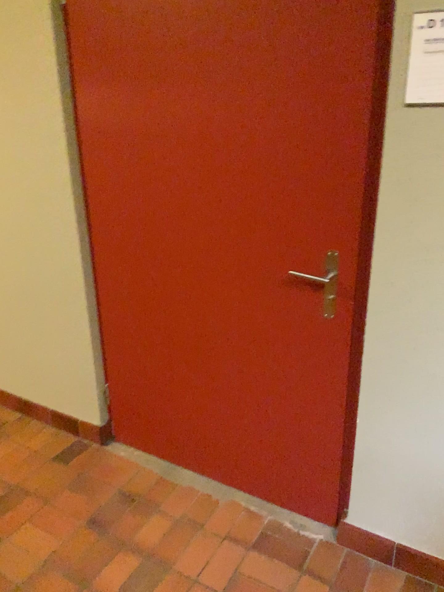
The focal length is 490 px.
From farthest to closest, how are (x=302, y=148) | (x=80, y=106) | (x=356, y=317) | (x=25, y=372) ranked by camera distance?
(x=25, y=372), (x=80, y=106), (x=356, y=317), (x=302, y=148)

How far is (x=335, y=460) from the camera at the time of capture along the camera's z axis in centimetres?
177

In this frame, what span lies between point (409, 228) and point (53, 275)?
1558mm

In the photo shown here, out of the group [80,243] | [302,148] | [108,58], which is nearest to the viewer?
[302,148]

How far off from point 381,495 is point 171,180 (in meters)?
1.31

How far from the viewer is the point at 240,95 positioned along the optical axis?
153cm

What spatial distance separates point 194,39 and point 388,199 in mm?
791

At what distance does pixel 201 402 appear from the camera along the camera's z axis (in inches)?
80.0

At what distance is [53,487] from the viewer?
206 centimetres

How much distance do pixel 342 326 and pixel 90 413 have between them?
139cm

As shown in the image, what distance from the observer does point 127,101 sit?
1.76 m

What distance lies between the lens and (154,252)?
190cm

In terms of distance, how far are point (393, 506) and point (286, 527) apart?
1.38 feet

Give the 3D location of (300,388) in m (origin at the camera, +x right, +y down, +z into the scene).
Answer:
(0.28, 0.35, 1.75)

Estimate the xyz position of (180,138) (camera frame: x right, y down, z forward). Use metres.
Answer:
(-0.14, -0.52, 1.69)

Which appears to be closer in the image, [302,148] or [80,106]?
[302,148]

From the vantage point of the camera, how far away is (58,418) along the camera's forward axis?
2.49 m

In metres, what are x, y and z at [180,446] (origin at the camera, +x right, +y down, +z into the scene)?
(-0.18, 0.69, 2.18)

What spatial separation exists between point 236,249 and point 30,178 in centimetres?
102

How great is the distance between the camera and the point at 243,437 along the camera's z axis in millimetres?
1969

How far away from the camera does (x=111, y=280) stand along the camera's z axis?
6.81 feet

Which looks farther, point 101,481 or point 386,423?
point 101,481

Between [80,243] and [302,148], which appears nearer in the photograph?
[302,148]
